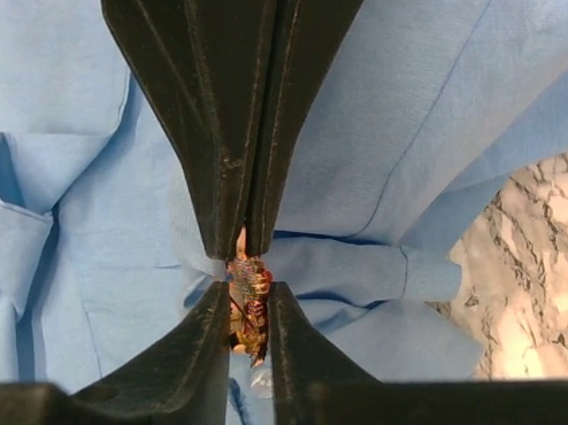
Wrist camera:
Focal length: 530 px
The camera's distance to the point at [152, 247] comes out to 0.29 m.
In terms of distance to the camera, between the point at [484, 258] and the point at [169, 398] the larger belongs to the point at [484, 258].
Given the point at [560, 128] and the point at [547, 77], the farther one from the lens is the point at [560, 128].
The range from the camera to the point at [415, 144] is 0.17 m.
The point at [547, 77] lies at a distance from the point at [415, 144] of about 0.05 m.
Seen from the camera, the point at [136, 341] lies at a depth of 0.28 m.
